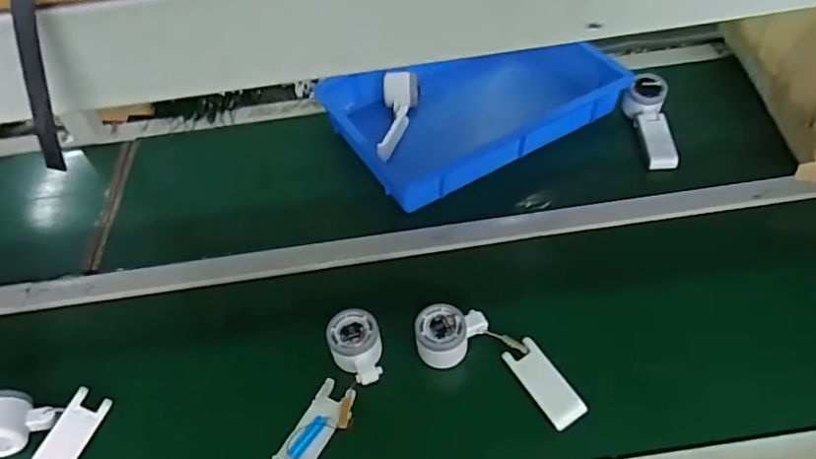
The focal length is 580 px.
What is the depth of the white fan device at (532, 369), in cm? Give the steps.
Edge pixels: (415, 322), (588, 409)
True span ≈ 21.8 cm
Span in pixels = √((588 − 415)² + (409 − 322)²) = 194 px
Depth = focal length × true span ÷ span in pixels = 580 × 21.8 ÷ 194 = 65.2 cm
